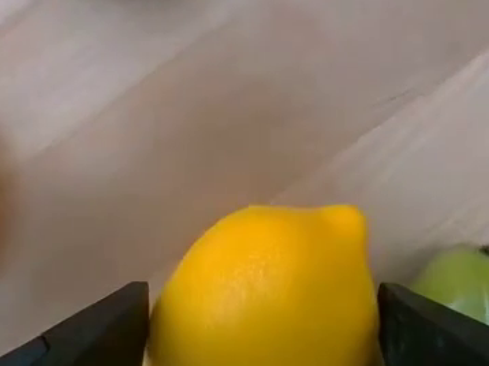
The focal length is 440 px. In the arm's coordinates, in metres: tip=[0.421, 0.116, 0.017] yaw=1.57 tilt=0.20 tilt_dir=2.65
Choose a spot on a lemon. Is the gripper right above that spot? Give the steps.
Lemon: pixel (262, 328)
Going straight down, the gripper lands at: (249, 302)
Gap right in the image ≈ -0.001 m
Gap up in the image ≈ 0.001 m
Image right, in the arm's axes = (cos(yaw), sin(yaw)) = (cos(1.57), sin(1.57)) = (0.001, 1.000)
Image up, in the arm's axes = (-sin(yaw), cos(yaw)) = (-1.000, 0.001)
Move = gap right × image right + gap up × image up = -0.001 × (0.001, 1.000) + 0.001 × (-1.000, 0.001) = (-0.001, -0.001) m
Goal = tip + move = (0.421, 0.116) + (-0.001, -0.001) = (0.420, 0.115) m
Distance to move = √((-0.001)² + (-0.001)²) = 0.001 m
Lined up (within 0.02 m)? 0.001 < 0.02, so yes
